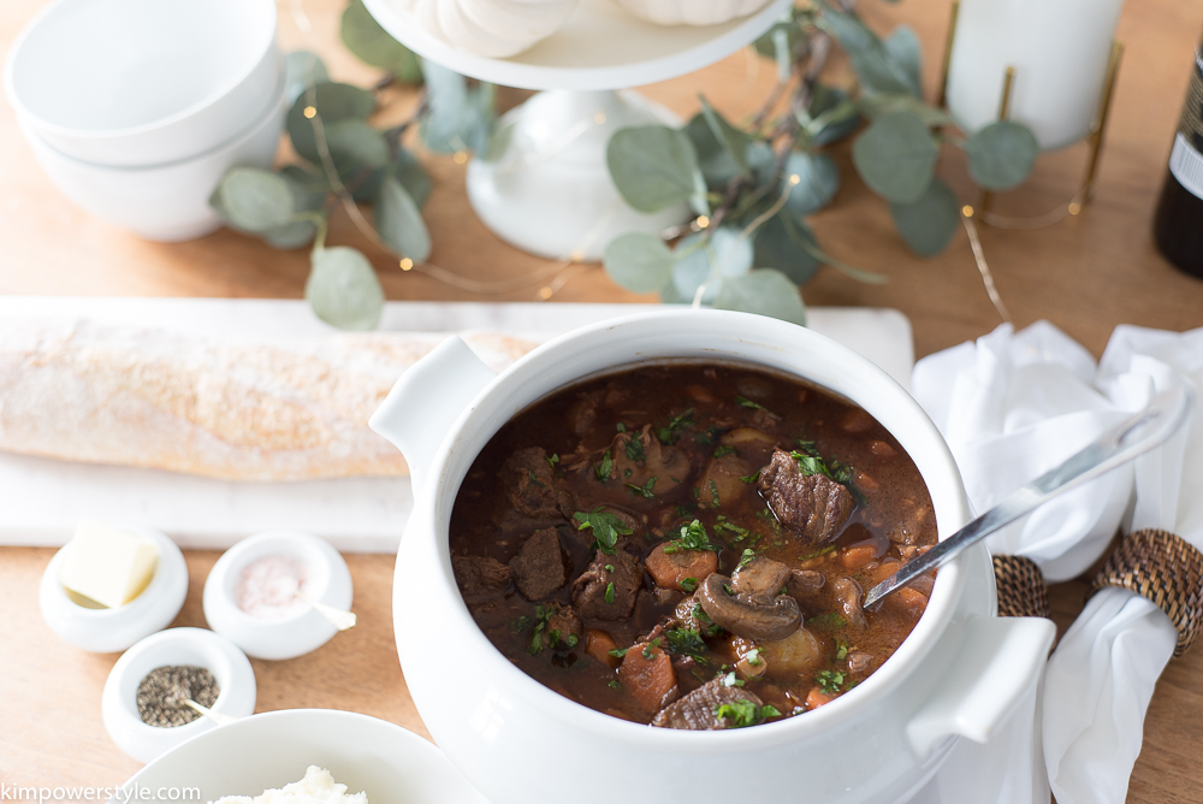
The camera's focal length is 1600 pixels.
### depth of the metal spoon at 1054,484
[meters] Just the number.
0.599

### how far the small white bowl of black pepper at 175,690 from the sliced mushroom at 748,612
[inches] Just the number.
11.5

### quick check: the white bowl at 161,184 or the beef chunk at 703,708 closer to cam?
beef chunk

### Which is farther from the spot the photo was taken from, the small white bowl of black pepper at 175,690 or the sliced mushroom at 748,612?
small white bowl of black pepper

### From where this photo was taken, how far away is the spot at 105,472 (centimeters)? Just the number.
87.6

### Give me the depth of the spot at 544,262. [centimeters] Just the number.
101.9

